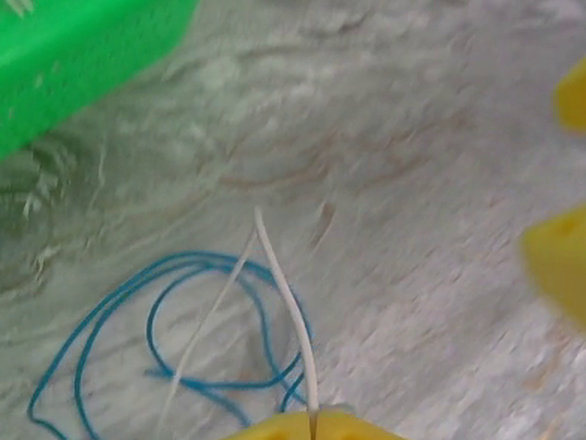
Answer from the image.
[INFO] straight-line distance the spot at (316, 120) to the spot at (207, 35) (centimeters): 7.1
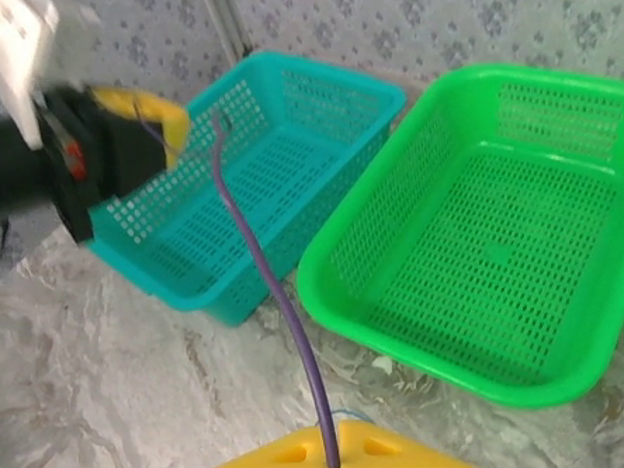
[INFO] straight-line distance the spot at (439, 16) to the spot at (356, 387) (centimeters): 50.2
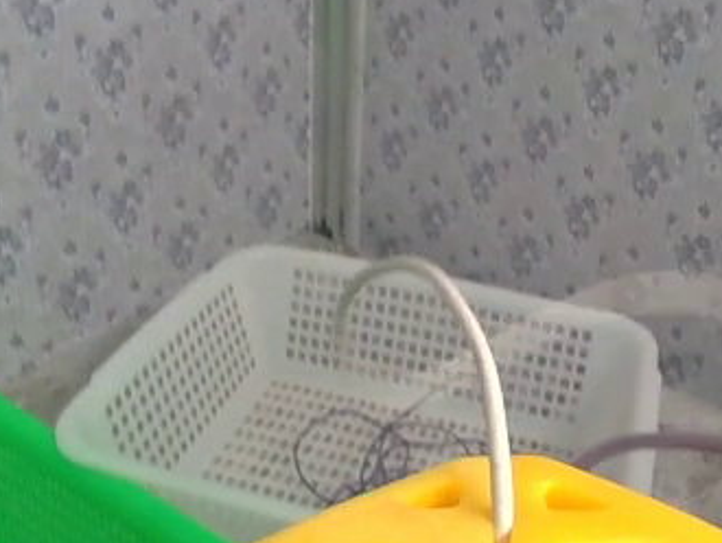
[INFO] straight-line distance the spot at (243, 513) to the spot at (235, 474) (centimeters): 16.0
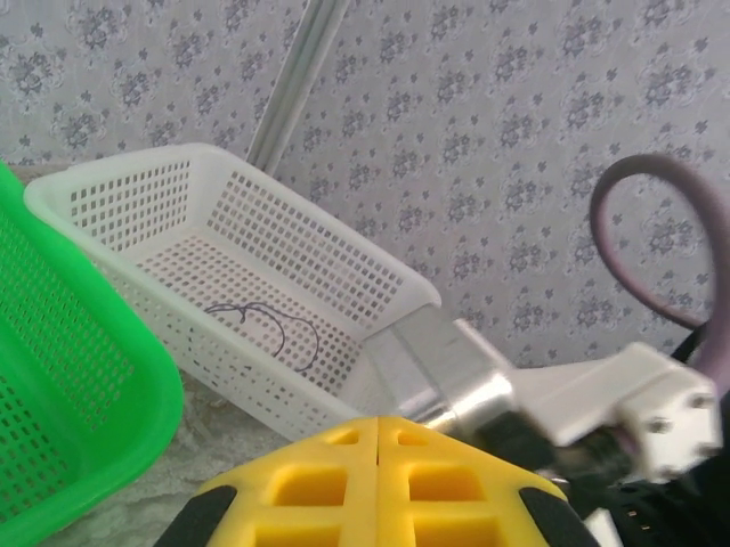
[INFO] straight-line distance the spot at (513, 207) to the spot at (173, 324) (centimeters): 46.6
